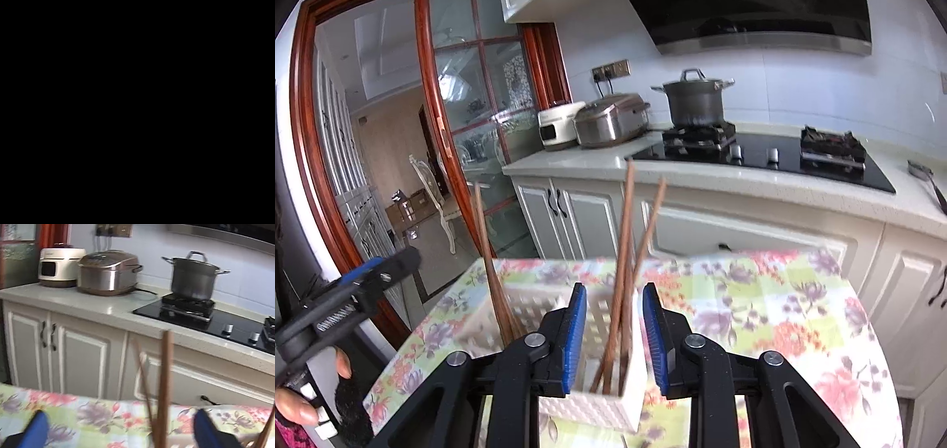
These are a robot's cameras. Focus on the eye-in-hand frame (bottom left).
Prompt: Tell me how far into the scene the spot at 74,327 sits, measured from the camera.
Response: 895 mm

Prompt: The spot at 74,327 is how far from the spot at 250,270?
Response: 939 mm

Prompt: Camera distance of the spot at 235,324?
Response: 910 mm

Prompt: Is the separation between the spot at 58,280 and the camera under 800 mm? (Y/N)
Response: N

